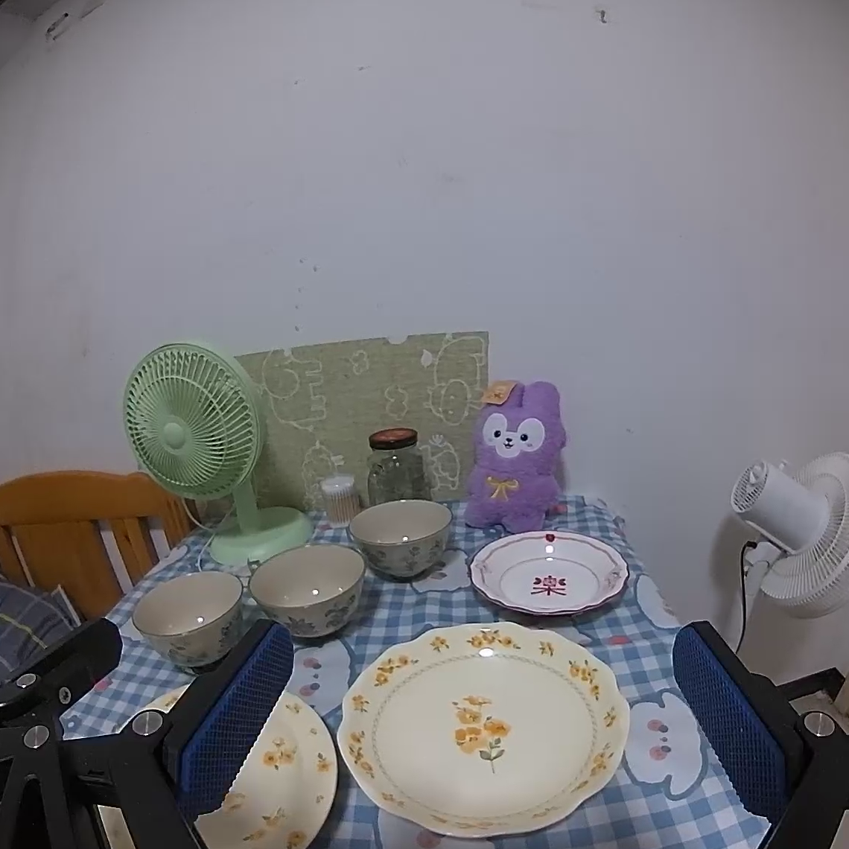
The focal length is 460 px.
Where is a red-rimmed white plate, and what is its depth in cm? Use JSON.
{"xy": [541, 572], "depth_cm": 54.0}
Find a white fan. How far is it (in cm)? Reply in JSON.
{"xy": [822, 521], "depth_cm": 57.5}
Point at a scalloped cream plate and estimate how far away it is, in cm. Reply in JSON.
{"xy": [475, 730], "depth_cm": 32.3}
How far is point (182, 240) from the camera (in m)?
0.572
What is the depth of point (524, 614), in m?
0.474
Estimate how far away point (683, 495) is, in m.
0.781
